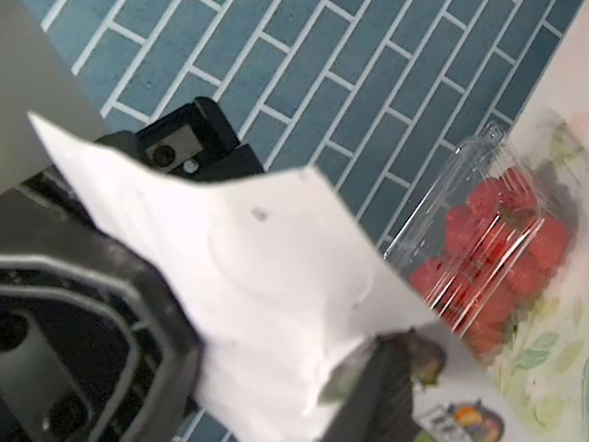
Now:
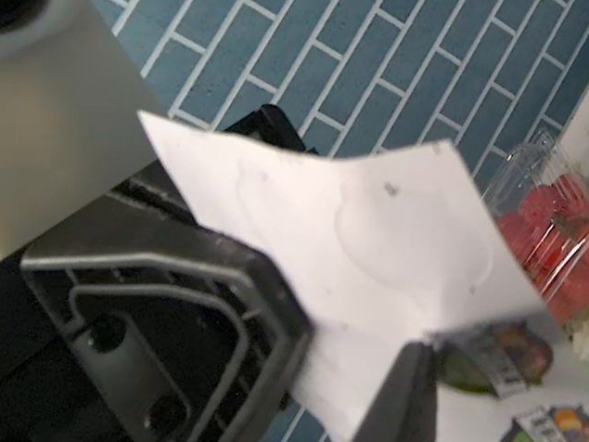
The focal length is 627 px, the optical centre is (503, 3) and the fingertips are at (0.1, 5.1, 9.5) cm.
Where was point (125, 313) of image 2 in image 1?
[27, 312]
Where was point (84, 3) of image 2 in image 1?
out of view
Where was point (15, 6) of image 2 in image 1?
out of view
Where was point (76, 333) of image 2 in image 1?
out of view
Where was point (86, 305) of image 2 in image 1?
out of view
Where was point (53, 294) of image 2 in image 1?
out of view
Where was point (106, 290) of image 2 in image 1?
[2, 290]
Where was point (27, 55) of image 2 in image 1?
out of view
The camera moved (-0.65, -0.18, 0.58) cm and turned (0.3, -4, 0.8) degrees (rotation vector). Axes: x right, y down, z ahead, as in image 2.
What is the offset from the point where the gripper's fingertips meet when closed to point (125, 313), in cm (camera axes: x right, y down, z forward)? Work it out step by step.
Same point in image 1: (27, 312)
Lens distortion: small, but non-square pixels can throw off triangulation
Estimated depth ≈ 13.5 cm
Right of the camera ≈ -8.2 cm
Down from the camera ≈ 6.2 cm
From the fingertips = (right, down, depth) − fingertips = (-8.2, 6.2, 13.5) − (0.1, 5.1, 9.5) = (-8.3, 1.1, 4.0) cm
Between the fingers? no
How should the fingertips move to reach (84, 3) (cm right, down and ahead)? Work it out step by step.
Same point in image 1: out of view, so can't triangulate
Estimated depth ≈ 17.3 cm
Right of the camera = (x − centre x) × depth / focal length = (84 − 503) × 17.3 / 627 = -11.6 cm
Down from the camera = (y − centre y) × depth / focal length = (3 − 3) × 17.3 / 627 = 0.0 cm
From the fingertips = (right, down, depth) − fingertips = (-11.6, 0.0, 17.3) − (0.1, 5.1, 9.5) = (-11.7, -5.1, 7.8) cm
Between the fingers? no
